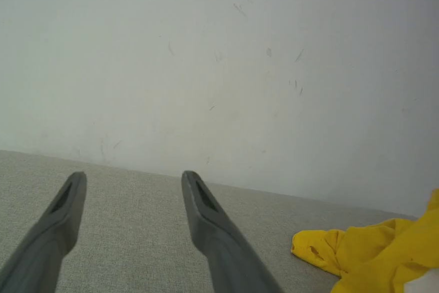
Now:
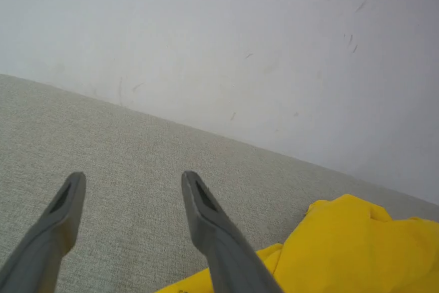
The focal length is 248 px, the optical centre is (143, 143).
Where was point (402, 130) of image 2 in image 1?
[359, 152]
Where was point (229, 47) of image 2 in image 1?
[195, 102]
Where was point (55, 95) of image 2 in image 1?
[43, 165]
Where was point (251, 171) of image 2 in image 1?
[230, 214]
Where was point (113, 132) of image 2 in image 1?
[100, 195]
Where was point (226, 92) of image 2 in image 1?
[199, 140]
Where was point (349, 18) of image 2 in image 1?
[290, 67]
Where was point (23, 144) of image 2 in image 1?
[19, 221]
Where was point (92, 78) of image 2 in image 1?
[75, 141]
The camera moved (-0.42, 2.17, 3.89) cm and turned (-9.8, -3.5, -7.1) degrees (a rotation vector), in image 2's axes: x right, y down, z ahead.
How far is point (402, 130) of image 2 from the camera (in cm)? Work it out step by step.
Match in image 1: (359, 152)
Lens distortion: too large to triangulate
Depth ≈ 51.0 cm
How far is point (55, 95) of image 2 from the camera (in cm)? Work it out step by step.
Match in image 1: (43, 165)
Lens distortion: small
Without the rotation = (43, 165) rotated by (9.8, 3.5, 7.1) degrees = (61, 111)
Disparity in y = 111 - 95 = 16 px
Pixels from centre = 111 - 143 = -32 px
Depth = (focal length × move down - pixels from centre × move ahead) / disparity = (248 × 2.17 - (-32) × 3.89) / 16 = (538.16 - (-124.48)) / 16 = 662.64 / 16 = 41.4 cm
